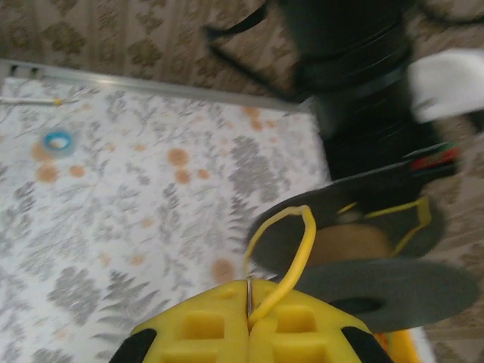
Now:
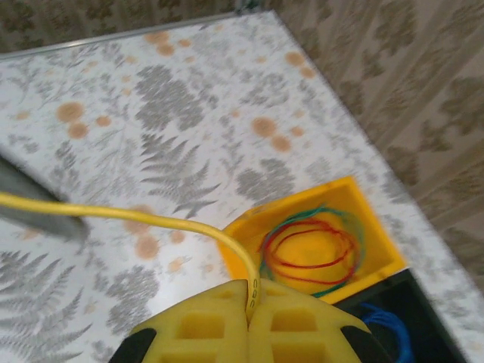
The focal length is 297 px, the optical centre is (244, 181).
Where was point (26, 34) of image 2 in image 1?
[144, 68]
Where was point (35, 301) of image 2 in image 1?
[135, 323]
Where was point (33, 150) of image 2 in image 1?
[145, 183]
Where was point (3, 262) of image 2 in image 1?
[112, 280]
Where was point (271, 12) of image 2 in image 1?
hidden
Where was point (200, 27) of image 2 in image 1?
[283, 114]
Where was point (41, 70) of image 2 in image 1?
[158, 110]
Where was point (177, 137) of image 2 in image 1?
[258, 207]
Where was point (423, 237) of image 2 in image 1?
[419, 343]
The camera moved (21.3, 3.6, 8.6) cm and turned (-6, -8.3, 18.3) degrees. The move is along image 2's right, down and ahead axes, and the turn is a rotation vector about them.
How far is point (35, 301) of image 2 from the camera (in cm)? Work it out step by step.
Match in image 1: (135, 323)
Lens distortion: small
Without the rotation = (135, 323) rotated by (6, 8.3, -18.3) degrees = (226, 301)
Shift in x = 226 - 35 = 191 px
Pixels from centre = 226 - 244 = -18 px
Depth = (focal length · move right - pixels from centre · move ahead) / shift = (297 · 21.3 - (-18) · 8.6) / 191 = (6326.1 - (-154.8)) / 191 = 6480.9 / 191 = 33.9 cm
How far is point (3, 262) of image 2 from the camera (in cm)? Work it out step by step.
Match in image 1: (112, 280)
Lens distortion: small
Without the rotation = (112, 280) rotated by (6, 8.3, -18.3) degrees = (193, 270)
Shift in x = 193 - 3 = 190 px
Pixels from centre = 193 - 244 = -51 px
Depth = (focal length · move right - pixels from centre · move ahead) / shift = (297 · 21.3 - (-51) · 8.6) / 190 = (6326.1 - (-438.6)) / 190 = 6764.7 / 190 = 35.6 cm
